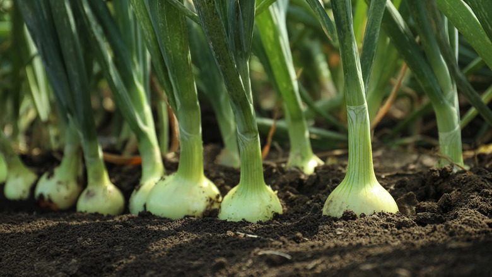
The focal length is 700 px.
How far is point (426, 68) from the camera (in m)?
0.78
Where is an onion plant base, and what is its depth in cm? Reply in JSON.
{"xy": [183, 196], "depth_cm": 78.6}
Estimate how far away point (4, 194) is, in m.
0.94
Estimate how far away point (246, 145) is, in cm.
74.8
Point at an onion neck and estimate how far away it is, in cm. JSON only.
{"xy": [359, 147], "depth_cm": 71.4}
